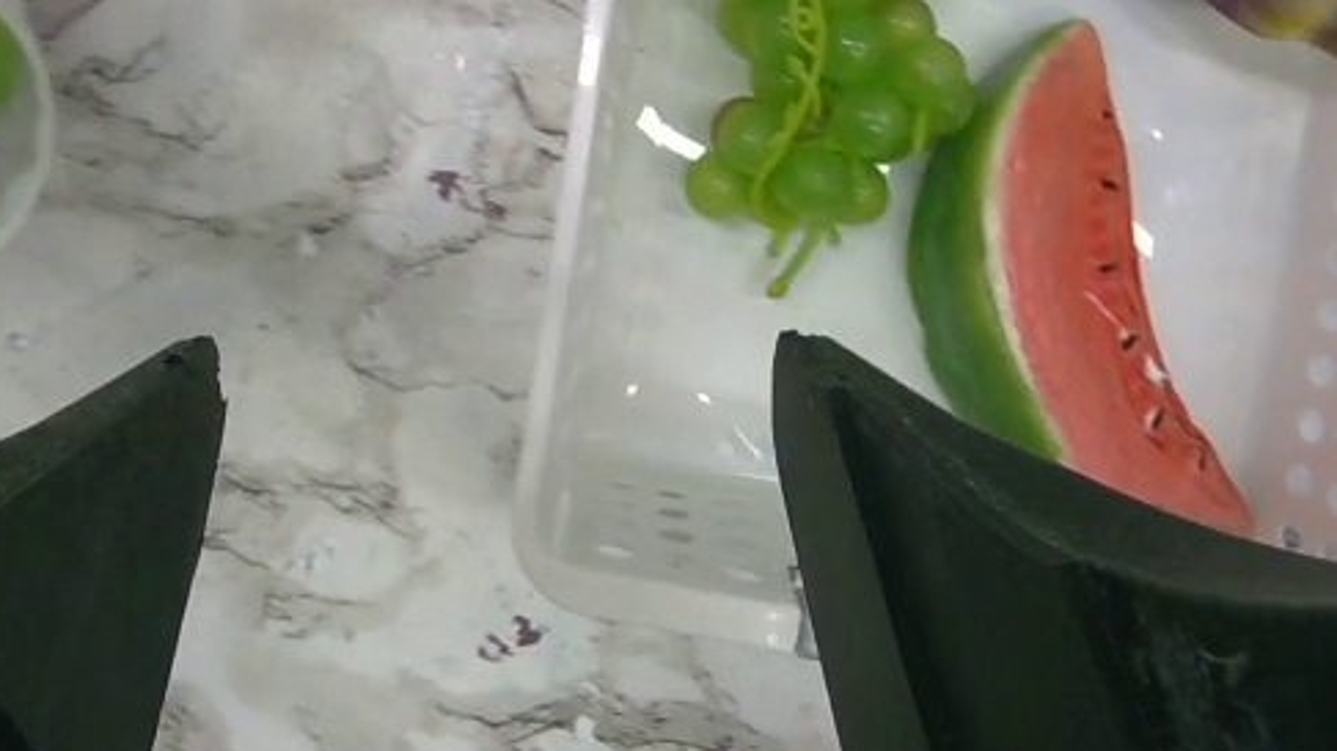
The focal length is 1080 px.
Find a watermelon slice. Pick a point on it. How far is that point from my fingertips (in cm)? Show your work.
Where the fingertips would meet: at (499, 366), depth ≈ 14.9 cm
Watermelon slice: at (1044, 356), depth ≈ 26.6 cm
Forward = object depth - fingertip depth = 26.6 - 14.9 = 11.7 cm
Right of the fingertips ≈ 13.0 cm
Down from the fingertips ≈ 1.3 cm
Total distance = sqrt(forward^2 + right^2 + down^2) = sqrt(11.7^2 + 13.0^2 + 1.3^2) = 17.5 cm
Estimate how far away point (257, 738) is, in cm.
32.9
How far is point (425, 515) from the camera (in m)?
0.323
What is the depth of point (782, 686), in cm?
31.6
